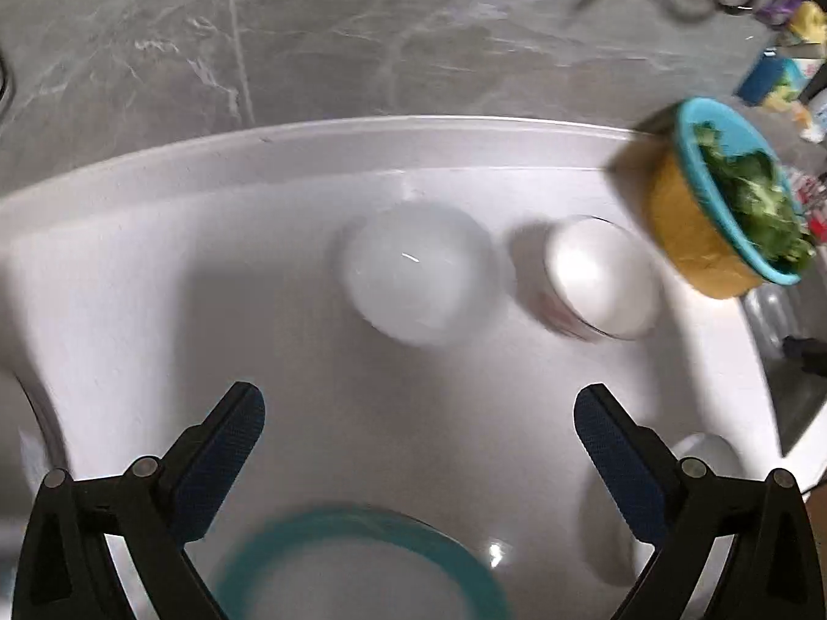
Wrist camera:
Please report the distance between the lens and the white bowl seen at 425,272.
The depth is 29.9 cm.

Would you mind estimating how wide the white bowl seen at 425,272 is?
Around 12.9 cm, I'd say.

